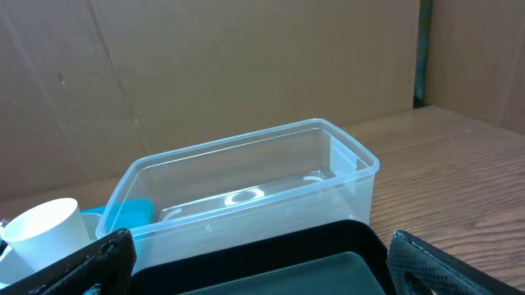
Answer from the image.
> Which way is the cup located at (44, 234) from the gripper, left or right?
Should be left.
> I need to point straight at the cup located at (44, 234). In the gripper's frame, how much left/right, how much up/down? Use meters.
Move 0.239 m to the left and 0.139 m down.
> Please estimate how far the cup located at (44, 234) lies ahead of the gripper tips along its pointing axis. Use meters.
0.151 m in the pointing direction.
